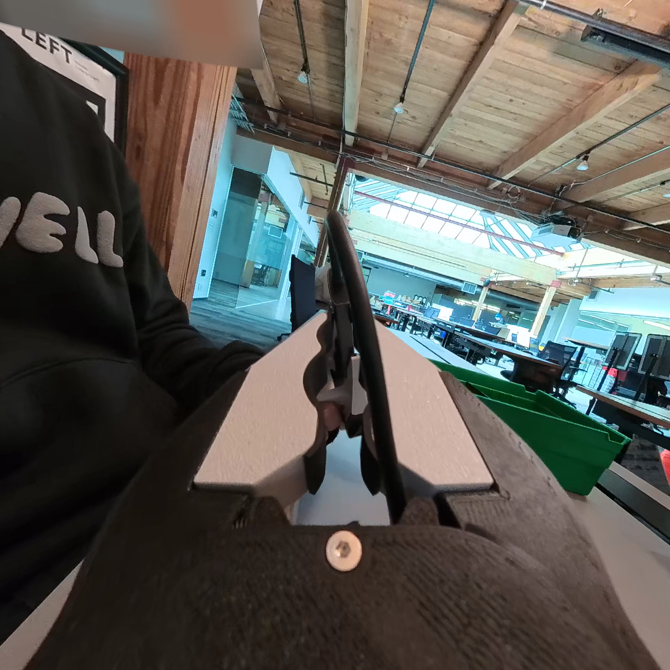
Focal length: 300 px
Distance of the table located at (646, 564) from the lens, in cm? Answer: 30.8 centimetres
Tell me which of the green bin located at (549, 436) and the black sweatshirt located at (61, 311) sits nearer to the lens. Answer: The black sweatshirt
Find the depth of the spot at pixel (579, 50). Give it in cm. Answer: 263.5 centimetres
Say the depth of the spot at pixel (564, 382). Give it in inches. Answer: 176.4 inches
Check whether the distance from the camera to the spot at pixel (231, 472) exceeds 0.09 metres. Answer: No
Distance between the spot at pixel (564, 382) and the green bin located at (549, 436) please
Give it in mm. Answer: 5219 millimetres
